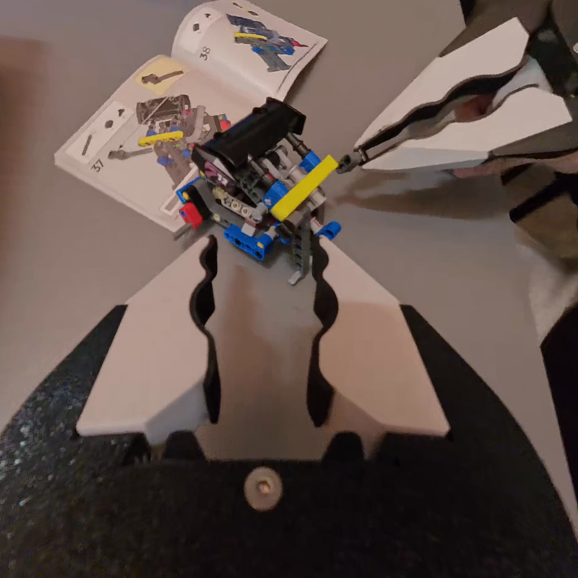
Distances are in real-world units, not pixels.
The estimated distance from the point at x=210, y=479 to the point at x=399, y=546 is 1.1 in.
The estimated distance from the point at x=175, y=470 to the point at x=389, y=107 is 7.9 in.
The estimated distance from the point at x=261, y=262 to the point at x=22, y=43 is 10.4 in.
